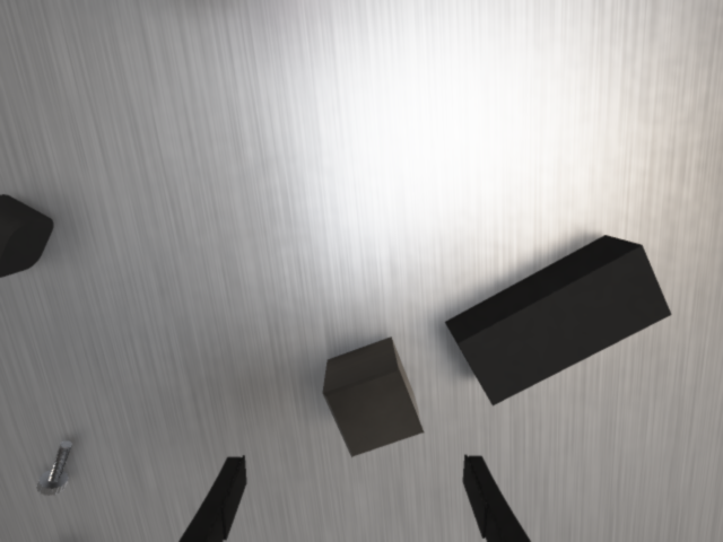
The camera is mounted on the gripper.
- What is the depth value of the spot at [26, 64]? Roughly is fine.
- 20 centimeters
- Find the difference in distance from the camera, the bolt at [55, 473] versus the block at [371, 398]. Roughly is fine.
- 4 centimeters
- Measure the bolt at [55, 473] to the block at [371, 398], straight line. Roughly is fine.
- 19 centimeters
